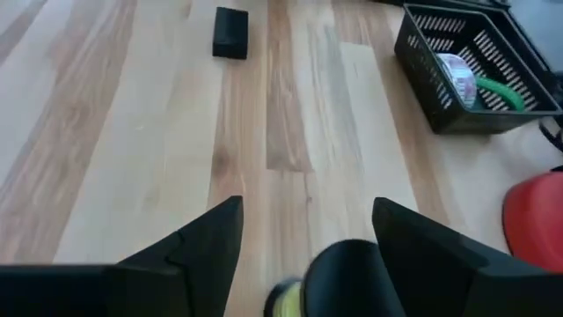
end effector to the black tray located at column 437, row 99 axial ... 186 millimeters
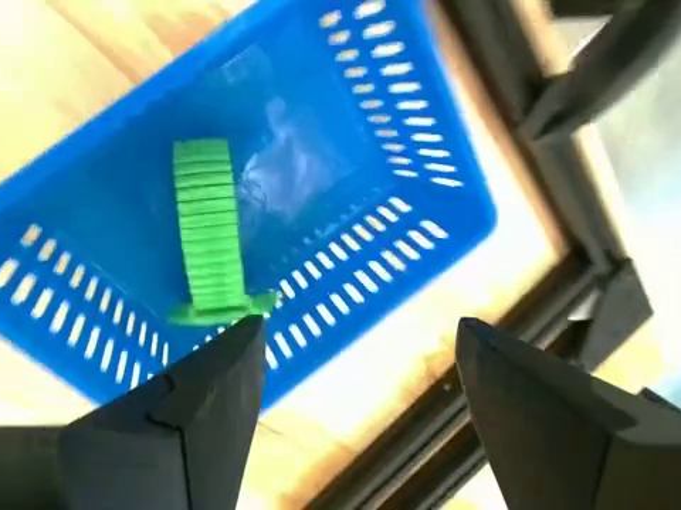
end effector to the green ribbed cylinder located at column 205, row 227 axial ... 54 millimeters
